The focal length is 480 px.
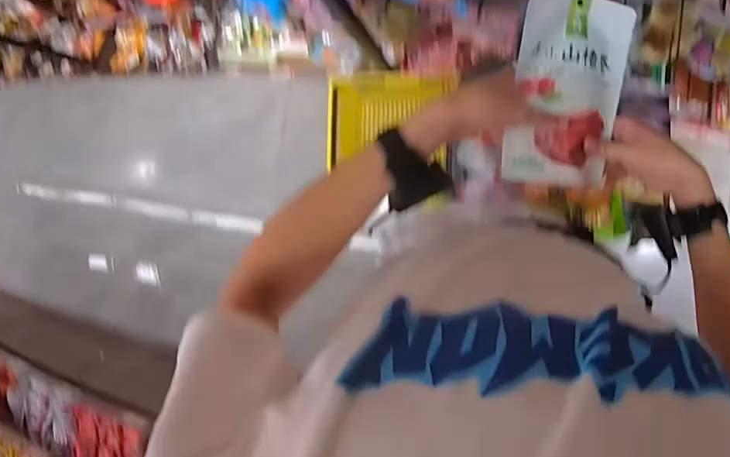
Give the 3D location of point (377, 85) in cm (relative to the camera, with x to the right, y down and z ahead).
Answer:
(2.5, -42.4, 138.4)

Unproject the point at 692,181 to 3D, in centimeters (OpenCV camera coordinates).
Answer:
(34.1, -5.2, 41.4)

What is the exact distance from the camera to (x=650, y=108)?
91.3 cm

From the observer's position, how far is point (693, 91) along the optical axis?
3.797 ft

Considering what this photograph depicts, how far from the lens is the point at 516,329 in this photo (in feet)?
0.819

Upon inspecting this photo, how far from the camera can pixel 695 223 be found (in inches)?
16.67

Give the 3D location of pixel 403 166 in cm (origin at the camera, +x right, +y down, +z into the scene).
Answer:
(3.6, -5.8, 45.0)

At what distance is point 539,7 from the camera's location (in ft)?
1.421

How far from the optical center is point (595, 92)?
470mm

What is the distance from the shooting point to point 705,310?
407 millimetres

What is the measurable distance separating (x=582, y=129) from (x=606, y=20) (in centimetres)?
13.6

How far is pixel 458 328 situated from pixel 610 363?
85 millimetres

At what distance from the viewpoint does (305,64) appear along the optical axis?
1.440 meters

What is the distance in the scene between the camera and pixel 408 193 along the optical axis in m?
0.470

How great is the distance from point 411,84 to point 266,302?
3.595 ft

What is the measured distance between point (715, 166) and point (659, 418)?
65.07 inches
